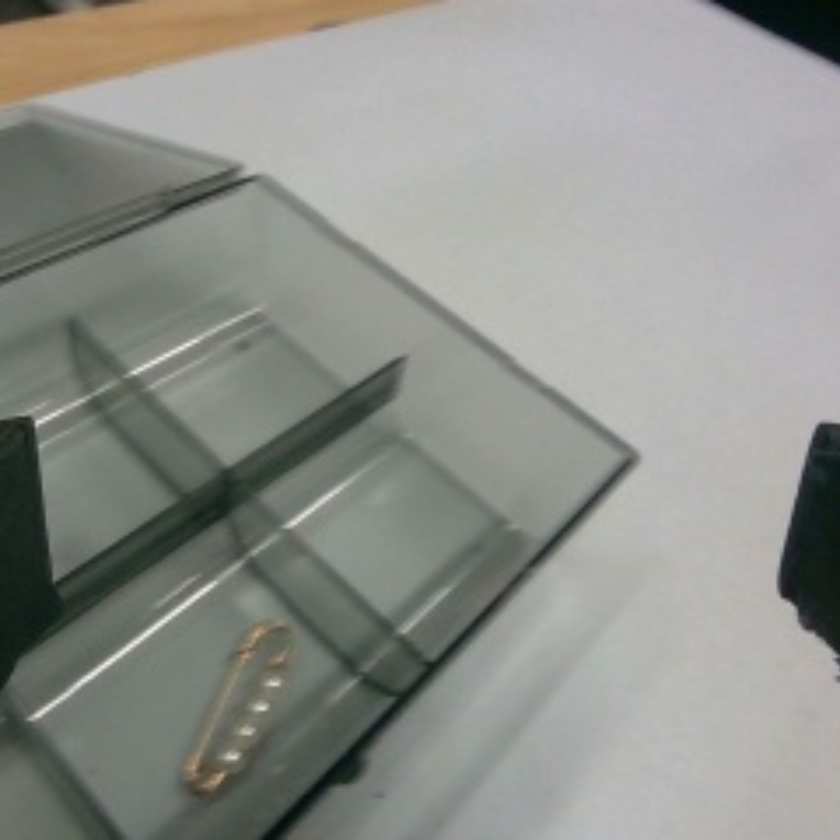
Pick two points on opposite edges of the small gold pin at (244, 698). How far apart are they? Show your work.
True span ≈ 3.9 cm
Endpoints: (199, 795), (282, 621)
Span in the image = √((282 − 199)² + (795 − 621)²) = 193 px
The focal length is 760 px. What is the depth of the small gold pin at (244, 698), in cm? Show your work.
Depth = focal length × true span ÷ span in the image = 760 × 3.9 ÷ 193 = 15.4 cm
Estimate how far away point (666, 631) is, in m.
0.19
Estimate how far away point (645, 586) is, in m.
0.20
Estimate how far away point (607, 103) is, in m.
0.38
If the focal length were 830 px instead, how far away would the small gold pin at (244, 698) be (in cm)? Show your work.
Depth = focal length × true span ÷ span in the image = 830 × 3.9 ÷ 193 = 16.8 cm
